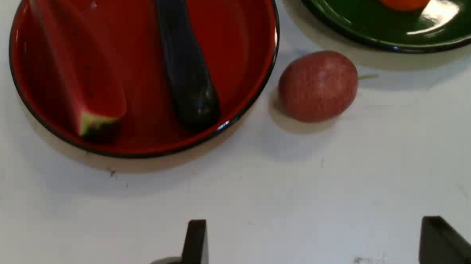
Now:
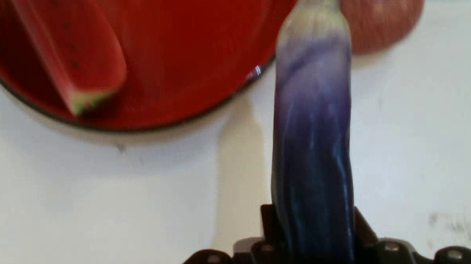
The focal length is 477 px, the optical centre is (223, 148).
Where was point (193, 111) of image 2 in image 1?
[174, 145]
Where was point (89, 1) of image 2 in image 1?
[107, 60]
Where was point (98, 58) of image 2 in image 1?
[107, 96]
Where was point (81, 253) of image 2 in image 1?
[64, 254]
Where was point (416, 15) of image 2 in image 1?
[349, 95]
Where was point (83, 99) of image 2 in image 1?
[91, 120]
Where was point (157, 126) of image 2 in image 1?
[144, 153]
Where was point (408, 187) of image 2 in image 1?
[339, 230]
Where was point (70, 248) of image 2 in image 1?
[55, 249]
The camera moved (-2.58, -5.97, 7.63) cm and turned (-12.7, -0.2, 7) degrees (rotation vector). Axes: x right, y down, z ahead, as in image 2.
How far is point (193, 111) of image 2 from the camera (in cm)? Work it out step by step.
Match in image 1: (174, 145)
Lens distortion: small
Without the rotation = (174, 145) rotated by (12.7, 0.2, -7) degrees = (168, 44)
Parallax in y = 44 - 111 = -67 px
Pixels from centre = 44 - 148 = -104 px
Depth = (focal length * move down - pixels from centre * move ahead) / parallax = (477 * (-5.97) - (-104) * 7.63) / (-67) = (-2847.69 - (-793.52)) / (-67) = -2054.17 / (-67) = 30.7 cm
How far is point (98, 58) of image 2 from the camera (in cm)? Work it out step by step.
Match in image 1: (107, 96)
Lens distortion: small
Without the rotation = (107, 96) rotated by (12.7, 0.2, -7) degrees = (91, 0)
Parallax in y = 0 - 58 = -58 px
Pixels from centre = 0 - 148 = -148 px
Depth = (focal length * move down - pixels from centre * move ahead) / parallax = (477 * (-5.97) - (-148) * 7.63) / (-58) = (-2847.69 - (-1129.24)) / (-58) = -1718.45 / (-58) = 29.6 cm
